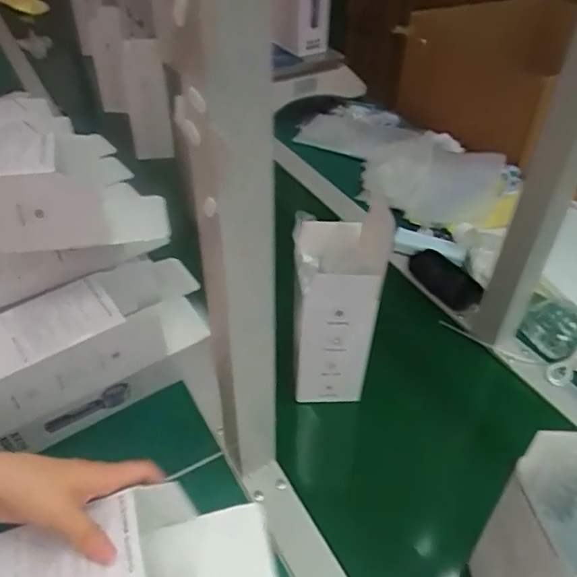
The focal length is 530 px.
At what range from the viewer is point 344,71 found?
3.579 ft

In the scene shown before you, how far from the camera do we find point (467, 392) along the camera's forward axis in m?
0.68

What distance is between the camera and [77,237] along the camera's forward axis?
0.45 m

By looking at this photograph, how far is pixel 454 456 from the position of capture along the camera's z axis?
70.9cm

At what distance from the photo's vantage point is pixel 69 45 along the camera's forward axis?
154.1 centimetres

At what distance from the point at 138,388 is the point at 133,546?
0.20 m

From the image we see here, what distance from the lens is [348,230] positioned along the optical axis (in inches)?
21.26

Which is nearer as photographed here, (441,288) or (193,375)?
(193,375)

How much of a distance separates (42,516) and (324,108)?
997 millimetres

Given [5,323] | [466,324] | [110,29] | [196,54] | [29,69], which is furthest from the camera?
[29,69]

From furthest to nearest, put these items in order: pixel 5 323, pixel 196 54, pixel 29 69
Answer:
pixel 29 69 > pixel 5 323 > pixel 196 54

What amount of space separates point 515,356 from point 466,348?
0.06 m

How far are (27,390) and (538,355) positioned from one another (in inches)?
22.40

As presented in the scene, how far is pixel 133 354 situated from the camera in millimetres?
522

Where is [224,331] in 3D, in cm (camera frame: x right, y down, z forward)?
(-4.8, 3.3, 40.1)

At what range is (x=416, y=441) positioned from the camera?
0.73 metres

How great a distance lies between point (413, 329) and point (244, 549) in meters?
0.37

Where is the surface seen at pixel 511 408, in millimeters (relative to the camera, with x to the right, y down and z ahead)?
(274, 147, 650)

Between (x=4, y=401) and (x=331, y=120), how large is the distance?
842mm

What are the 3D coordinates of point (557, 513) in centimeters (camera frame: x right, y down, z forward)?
(18.9, 15.8, 37.2)

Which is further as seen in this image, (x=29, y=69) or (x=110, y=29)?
(x=29, y=69)

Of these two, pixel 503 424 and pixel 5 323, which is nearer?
pixel 5 323

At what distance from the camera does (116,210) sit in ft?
1.58
